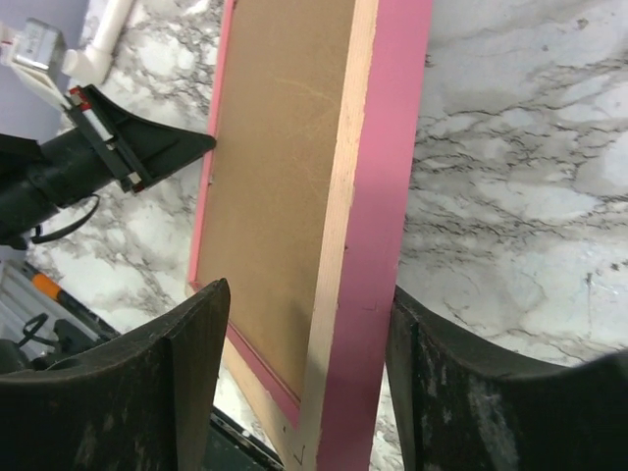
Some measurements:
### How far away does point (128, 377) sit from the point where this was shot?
2.9 in

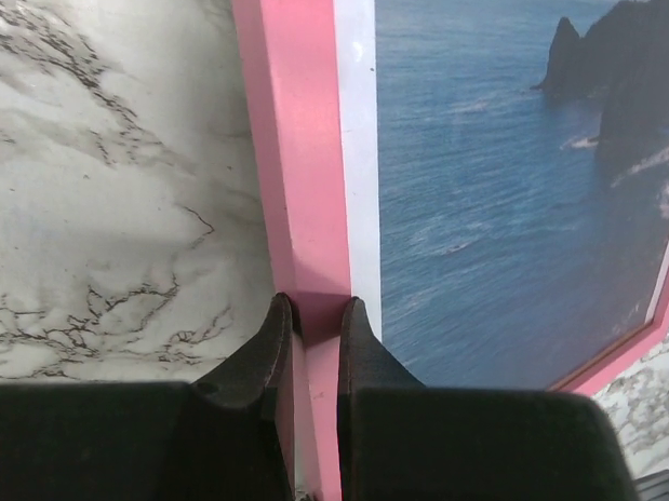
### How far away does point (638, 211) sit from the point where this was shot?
10.6 in

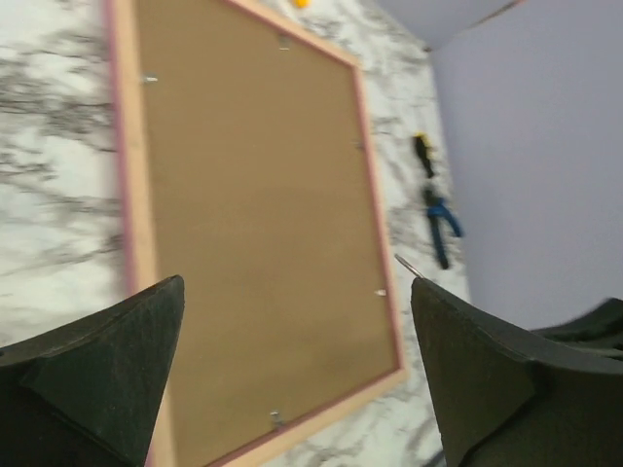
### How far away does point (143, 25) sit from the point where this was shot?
12.0 in

